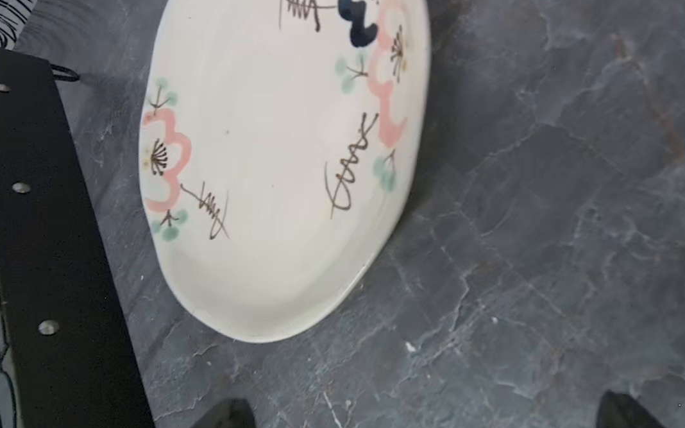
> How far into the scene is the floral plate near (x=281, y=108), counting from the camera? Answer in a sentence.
Seen from the camera, the floral plate near (x=281, y=108) lies at a depth of 21.6cm.
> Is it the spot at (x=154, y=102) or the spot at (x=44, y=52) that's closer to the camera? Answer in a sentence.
Out of the spot at (x=154, y=102) and the spot at (x=44, y=52), closest to the camera is the spot at (x=154, y=102).
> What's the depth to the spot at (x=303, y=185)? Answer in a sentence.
The distance from the camera to the spot at (x=303, y=185) is 20.3cm.
